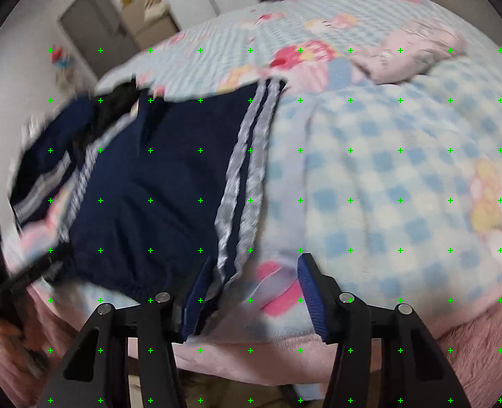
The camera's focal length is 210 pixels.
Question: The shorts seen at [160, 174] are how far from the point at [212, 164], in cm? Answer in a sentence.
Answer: The distance separating the point at [212, 164] and the shorts seen at [160, 174] is roughly 6.9 centimetres.

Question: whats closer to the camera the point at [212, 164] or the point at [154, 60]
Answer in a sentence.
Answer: Depth-wise, of the point at [212, 164] and the point at [154, 60], the nearer is the point at [212, 164].

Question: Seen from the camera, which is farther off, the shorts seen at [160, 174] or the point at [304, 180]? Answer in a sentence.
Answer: Out of the shorts seen at [160, 174] and the point at [304, 180], the one further from the camera is the shorts seen at [160, 174].

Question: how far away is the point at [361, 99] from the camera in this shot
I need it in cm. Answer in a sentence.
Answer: The point at [361, 99] appears at a camera distance of 17.1 centimetres.

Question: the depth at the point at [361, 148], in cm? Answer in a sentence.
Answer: Along the camera's viewing axis, the point at [361, 148] is 14.1 centimetres out.

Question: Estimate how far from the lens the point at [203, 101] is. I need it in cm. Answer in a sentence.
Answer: From the look of it, the point at [203, 101] is 26.7 centimetres from the camera.

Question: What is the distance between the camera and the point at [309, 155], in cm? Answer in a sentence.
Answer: The distance from the camera to the point at [309, 155] is 15.4 centimetres.

